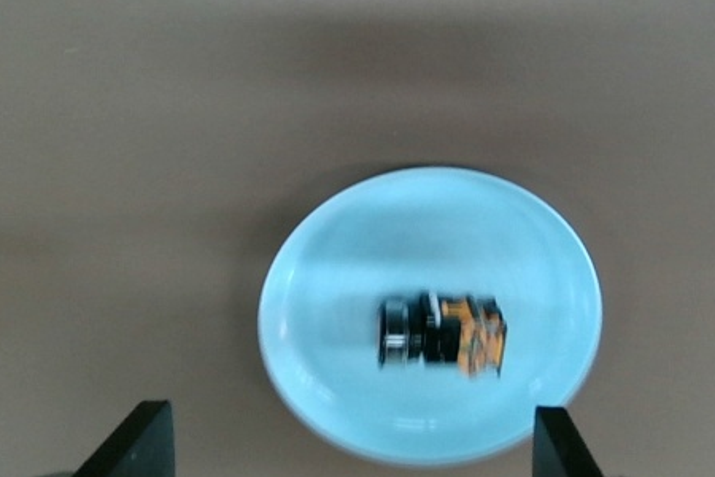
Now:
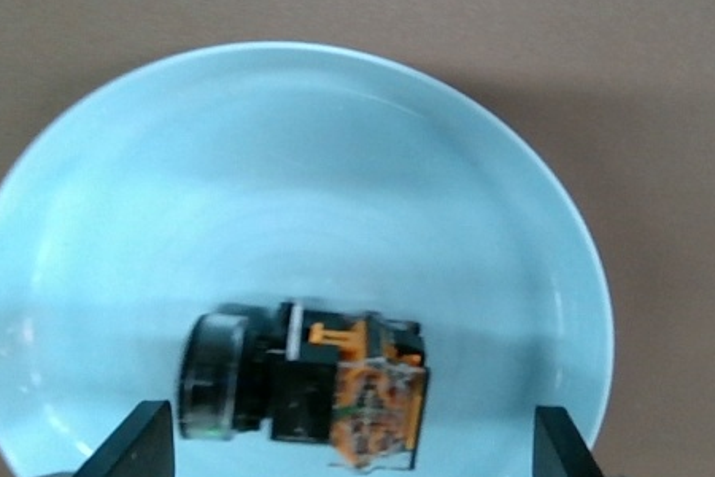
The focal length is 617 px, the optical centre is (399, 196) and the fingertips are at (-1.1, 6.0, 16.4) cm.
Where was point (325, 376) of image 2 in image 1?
[455, 331]
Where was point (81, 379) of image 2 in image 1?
[313, 342]
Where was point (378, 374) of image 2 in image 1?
[480, 329]
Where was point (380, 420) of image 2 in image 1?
[482, 352]
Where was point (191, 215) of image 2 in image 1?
[366, 252]
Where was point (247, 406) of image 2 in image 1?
[415, 349]
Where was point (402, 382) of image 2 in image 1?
[493, 333]
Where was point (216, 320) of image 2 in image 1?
[391, 304]
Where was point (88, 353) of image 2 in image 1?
[315, 328]
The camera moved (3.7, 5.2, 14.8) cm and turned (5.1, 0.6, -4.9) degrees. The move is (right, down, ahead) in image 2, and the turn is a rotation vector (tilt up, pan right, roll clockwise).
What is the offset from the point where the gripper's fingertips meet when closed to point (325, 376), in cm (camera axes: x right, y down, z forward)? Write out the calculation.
Same point in image 1: (455, 331)
Lens distortion: small
Corrected for the turn = (455, 331) rotated by (-5.1, -0.6, 4.9) degrees = (435, 394)
Disparity in x = 435 − 325 = 110 px
Pixels from centre = 435 − 399 = 36 px
Depth = (focal length × move right − pixels from centre × move ahead) / disparity = (617 × 3.7 − 36 × 14.8) / 110 = (2282.9 − 532.8) / 110 = 1750.1 / 110 = 15.9 cm
Right of the camera = (x − centre x) × depth / focal length = (325 − 399) × 15.9 / 617 = -1.9 cm
Down from the camera = (y − centre y) × depth / focal length = (376 − 196) × 15.9 / 617 = 4.6 cm
From the fingertips = (right, down, depth) − fingertips = (-1.9, 4.6, 15.9) − (-1.1, 6.0, 16.4) = (-0.8, -1.4, -0.5) cm
Is that point where the fingertips would close? maybe
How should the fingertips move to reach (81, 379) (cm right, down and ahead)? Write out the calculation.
Same point in image 1: (313, 342)
Lens distortion: small
Corrected for the turn = (313, 342) rotated by (-5.1, -0.6, 4.9) degrees = (289, 393)
Disparity in x = 289 − 81 = 208 px
Pixels from centre = 289 − 399 = -110 px
Depth = (focal length × move right − pixels from centre × move ahead) / disparity = (617 × 3.7 − (-110) × 14.8) / 208 = (2282.9 − (-1628)) / 208 = 3910.9 / 208 = 18.8 cm
Right of the camera = (x − centre x) × depth / focal length = (81 − 399) × 18.8 / 617 = -9.7 cm
Down from the camera = (y − centre y) × depth / focal length = (379 − 196) × 18.8 / 617 = 5.6 cm
From the fingertips = (right, down, depth) − fingertips = (-9.7, 5.6, 18.8) − (-1.1, 6.0, 16.4) = (-8.6, -0.4, 2.4) cm
Is that point where the fingertips would close? no
